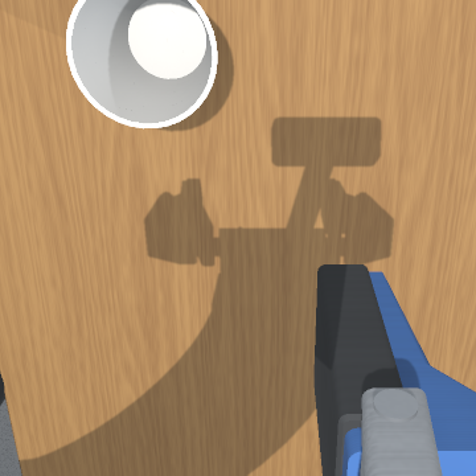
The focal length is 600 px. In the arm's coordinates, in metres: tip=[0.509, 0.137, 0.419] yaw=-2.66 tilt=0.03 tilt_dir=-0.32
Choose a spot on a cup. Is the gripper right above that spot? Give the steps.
Cup: pixel (142, 58)
Where the gripper would land: (242, 55)
Gap right in the image ≈ -0.067 m
Gap up in the image ≈ -0.001 m
Image right, in the arm's axes = (cos(yaw), sin(yaw)) = (cos(-2.66), sin(-2.66)) = (-0.886, -0.463)
Image up, in the arm's axes = (-sin(yaw), cos(yaw)) = (0.463, -0.886)
Move = gap right × image right + gap up × image up = -0.067 × (-0.886, -0.463) + (-0.001) × (0.463, -0.886) = (0.059, 0.032) m
Goal = tip + move = (0.509, 0.137) + (0.059, 0.032) = (0.568, 0.169) m
Length of the move = √(0.059² + 0.032²) = 0.067 m
Lined up (within 0.02 m)? 0.067 ≥ 0.02, so no
